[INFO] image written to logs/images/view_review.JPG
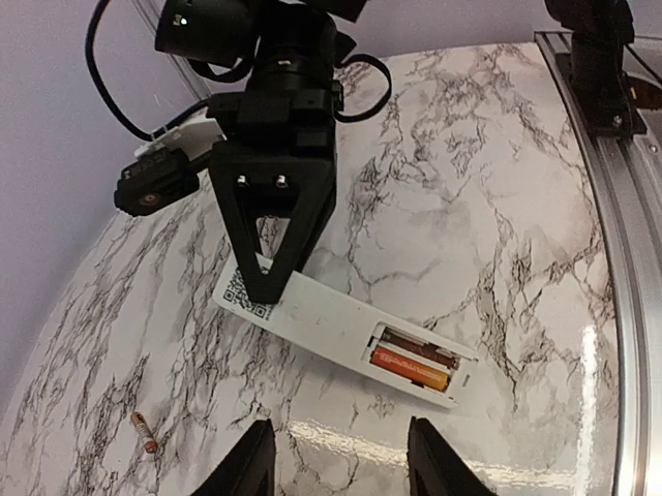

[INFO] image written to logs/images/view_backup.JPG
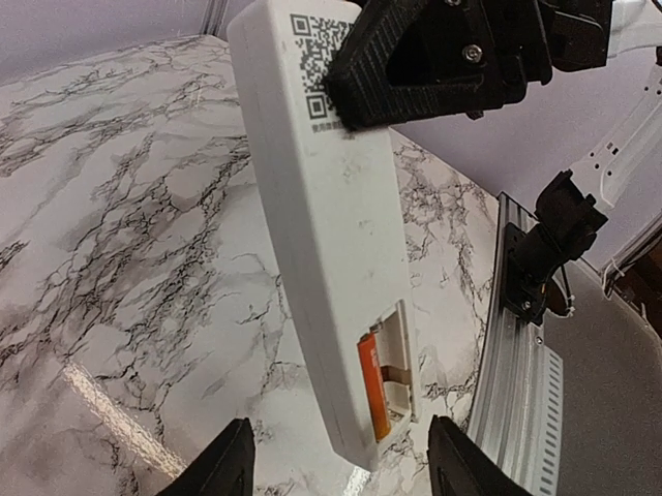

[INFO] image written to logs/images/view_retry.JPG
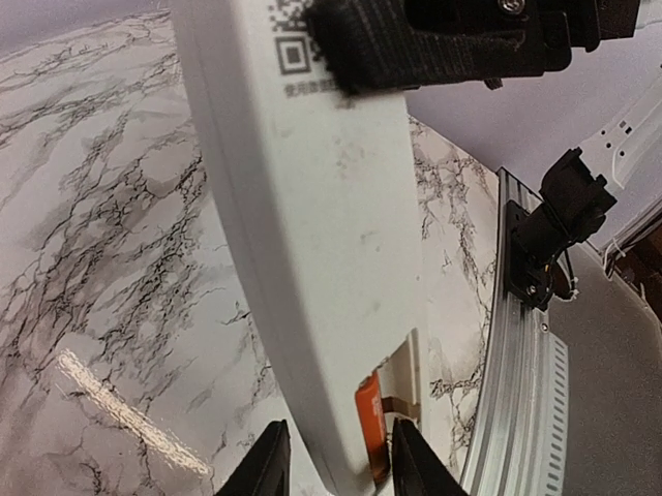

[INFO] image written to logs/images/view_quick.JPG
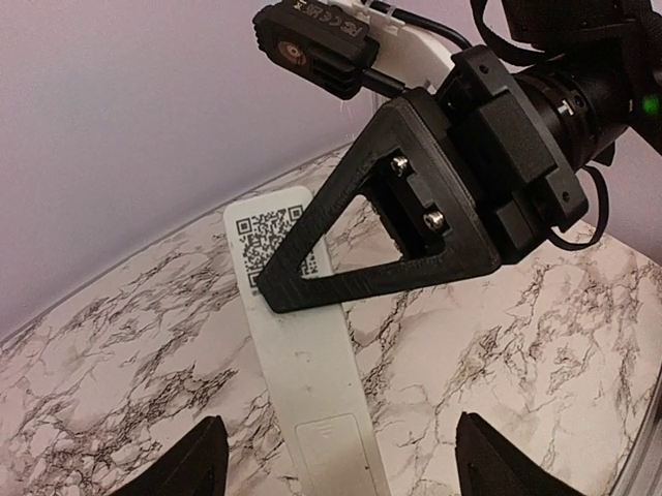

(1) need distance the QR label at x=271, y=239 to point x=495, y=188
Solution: 0.08 meters or so.
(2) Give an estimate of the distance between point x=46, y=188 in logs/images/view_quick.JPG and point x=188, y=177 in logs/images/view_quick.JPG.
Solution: roughly 0.26 meters
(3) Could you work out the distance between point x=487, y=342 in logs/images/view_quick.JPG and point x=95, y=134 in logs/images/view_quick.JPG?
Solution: Just about 0.62 meters.
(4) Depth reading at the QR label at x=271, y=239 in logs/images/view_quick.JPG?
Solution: That's 0.12 meters.
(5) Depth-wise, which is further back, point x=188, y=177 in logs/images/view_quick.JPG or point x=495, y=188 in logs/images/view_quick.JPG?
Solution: Point x=188, y=177 in logs/images/view_quick.JPG is the farther one.
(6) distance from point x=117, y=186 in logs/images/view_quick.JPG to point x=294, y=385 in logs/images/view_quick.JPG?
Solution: Around 0.54 meters.
